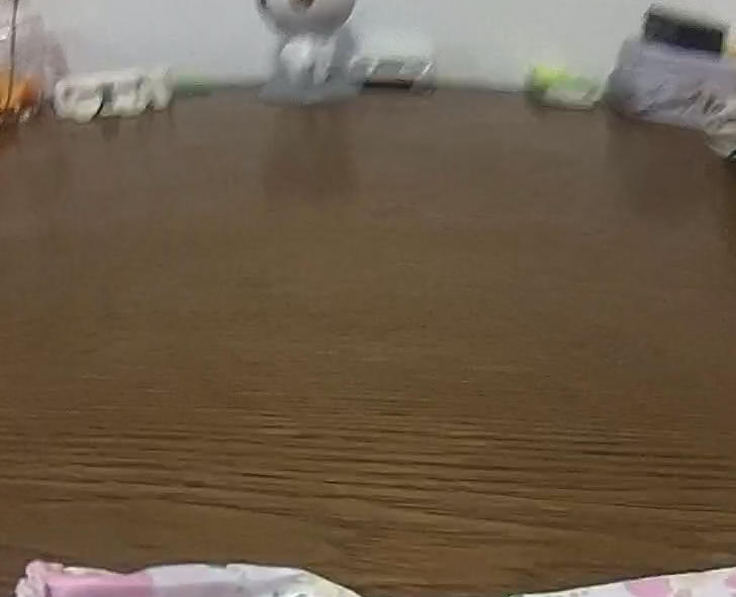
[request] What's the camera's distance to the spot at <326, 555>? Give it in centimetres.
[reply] 17.9 cm
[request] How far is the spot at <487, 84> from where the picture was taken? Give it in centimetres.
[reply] 67.8 cm
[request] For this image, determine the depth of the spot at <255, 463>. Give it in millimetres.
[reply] 210 mm
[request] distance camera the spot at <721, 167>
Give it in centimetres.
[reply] 50.1 cm
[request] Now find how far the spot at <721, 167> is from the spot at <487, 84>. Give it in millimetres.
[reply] 248 mm
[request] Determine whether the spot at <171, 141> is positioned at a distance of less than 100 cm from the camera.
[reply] Yes
